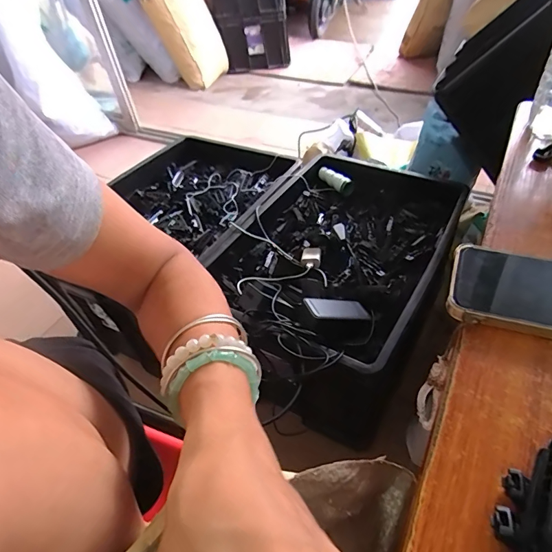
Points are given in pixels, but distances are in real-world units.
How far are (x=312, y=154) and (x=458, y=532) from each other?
1225 mm

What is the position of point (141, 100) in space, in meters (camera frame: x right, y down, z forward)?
(-0.712, -0.946, 2.292)

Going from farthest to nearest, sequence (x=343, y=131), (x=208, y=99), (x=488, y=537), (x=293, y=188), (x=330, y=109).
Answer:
(x=208, y=99) → (x=330, y=109) → (x=343, y=131) → (x=293, y=188) → (x=488, y=537)

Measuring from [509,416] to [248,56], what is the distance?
2705 mm

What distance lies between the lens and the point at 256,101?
2.290 m

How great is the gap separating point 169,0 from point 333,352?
237.7cm

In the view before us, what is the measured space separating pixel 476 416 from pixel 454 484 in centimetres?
4.8

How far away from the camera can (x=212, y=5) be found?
2.427 metres

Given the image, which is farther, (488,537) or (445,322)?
(445,322)

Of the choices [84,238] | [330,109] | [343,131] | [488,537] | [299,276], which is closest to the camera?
[488,537]

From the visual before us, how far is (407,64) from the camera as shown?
242.5cm

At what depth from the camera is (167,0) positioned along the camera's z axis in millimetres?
2273

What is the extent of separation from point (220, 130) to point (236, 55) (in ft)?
2.305

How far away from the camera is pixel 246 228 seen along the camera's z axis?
35.11 inches

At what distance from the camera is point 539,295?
0.923 feet

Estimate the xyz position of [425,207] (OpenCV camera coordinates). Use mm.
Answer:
(371, -169, 958)

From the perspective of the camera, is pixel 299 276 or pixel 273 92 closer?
pixel 299 276

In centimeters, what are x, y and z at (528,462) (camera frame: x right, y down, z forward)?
(14.9, 11.0, 21.3)

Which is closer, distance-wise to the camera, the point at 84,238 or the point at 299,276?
the point at 84,238

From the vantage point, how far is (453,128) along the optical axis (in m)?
0.964

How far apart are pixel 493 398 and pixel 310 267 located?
0.606 metres

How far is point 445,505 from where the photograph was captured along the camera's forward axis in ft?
0.665

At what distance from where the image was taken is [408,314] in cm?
68.5
